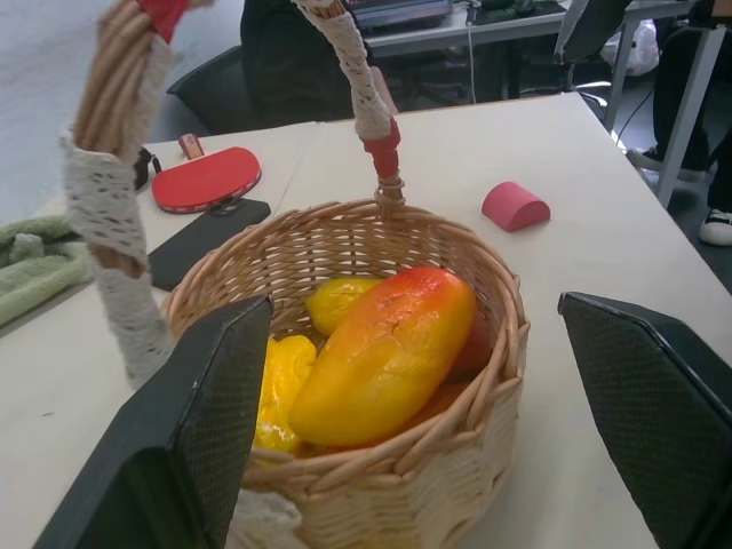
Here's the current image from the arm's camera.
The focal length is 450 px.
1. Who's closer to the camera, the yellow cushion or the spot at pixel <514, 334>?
This image doesn't seem to have a yellow cushion in it.
